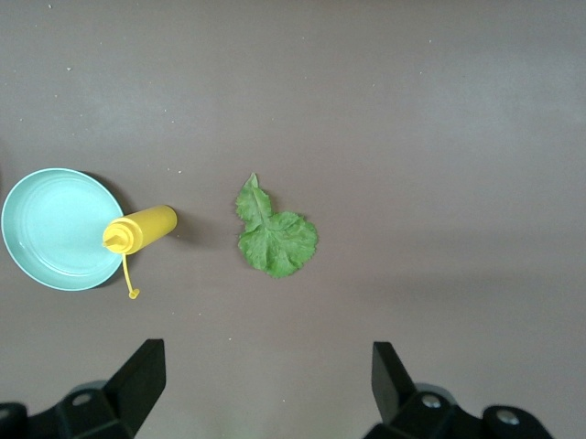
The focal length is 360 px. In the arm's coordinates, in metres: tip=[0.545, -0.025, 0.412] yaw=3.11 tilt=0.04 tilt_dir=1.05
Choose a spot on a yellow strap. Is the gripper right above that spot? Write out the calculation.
Yellow strap: pixel (133, 293)
Going straight down, the gripper lands at: (291, 220)
Gap right in the image ≈ -0.209 m
Gap up in the image ≈ -0.082 m
Image right, in the arm's axes = (cos(yaw), sin(yaw)) = (cos(3.11), sin(3.11)) = (-1.000, 0.032)
Image up, in the arm's axes = (-sin(yaw), cos(yaw)) = (-0.032, -1.000)
Move = gap right × image right + gap up × image up = -0.209 × (-1.000, 0.032) + (-0.082) × (-0.032, -1.000) = (0.212, 0.075) m
Goal = tip + move = (0.545, -0.025) + (0.212, 0.075) = (0.757, 0.050) m
Distance to move = √(0.212² + 0.075²) = 0.225 m
Lined up (within 0.02 m)? 0.225 ≥ 0.02, so no
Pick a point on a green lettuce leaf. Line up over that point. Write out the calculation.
Green lettuce leaf: pixel (277, 242)
Going straight down, the gripper lands at: (291, 220)
Gap right in the image ≈ -0.021 m
Gap up in the image ≈ -0.037 m
Image right, in the arm's axes = (cos(yaw), sin(yaw)) = (cos(3.11), sin(3.11)) = (-1.000, 0.032)
Image up, in the arm's axes = (-sin(yaw), cos(yaw)) = (-0.032, -1.000)
Move = gap right × image right + gap up × image up = -0.021 × (-1.000, 0.032) + (-0.037) × (-0.032, -1.000) = (0.022, 0.036) m
Goal = tip + move = (0.545, -0.025) + (0.022, 0.036) = (0.567, 0.011) m
Distance to move = √(0.022² + 0.036²) = 0.042 m
Lined up already (within 0.02 m)? 0.042 ≥ 0.02, so no
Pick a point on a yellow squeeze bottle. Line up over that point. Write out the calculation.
Yellow squeeze bottle: pixel (129, 233)
Going straight down, the gripper lands at: (291, 220)
Gap right in the image ≈ -0.191 m
Gap up in the image ≈ 0.006 m (measured in the arm's xy plane; from this camera angle, the point appears below the landing spot)
Image right, in the arm's axes = (cos(yaw), sin(yaw)) = (cos(3.11), sin(3.11)) = (-1.000, 0.032)
Image up, in the arm's axes = (-sin(yaw), cos(yaw)) = (-0.032, -1.000)
Move = gap right × image right + gap up × image up = -0.191 × (-1.000, 0.032) + 0.006 × (-0.032, -1.000) = (0.191, -0.012) m
Goal = tip + move = (0.545, -0.025) + (0.191, -0.012) = (0.736, -0.037) m
Distance to move = √(0.191² + (-0.012)²) = 0.191 m
Lined up already (within 0.02 m)? 0.191 ≥ 0.02, so no
